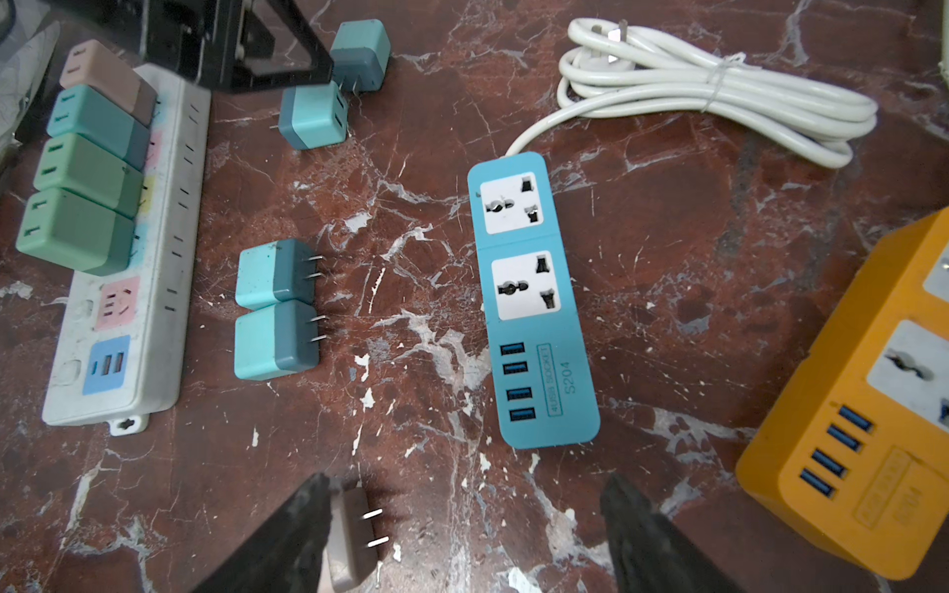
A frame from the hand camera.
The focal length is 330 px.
[request] Tell me the sideways distance I'd have to cover to line up with the strip at (169, 231).
A) left by 23.1 cm
B) right by 23.1 cm
[reply] A
[request] Find how much the strip at (169, 231) is above or below the end effector axis, per the wrist camera.
[reply] Up by 1.6 cm
[request] I need the approach-axis distance from the fingertips to the strip at (169, 231).
A) 19.1 cm
B) 8.9 cm
[reply] A
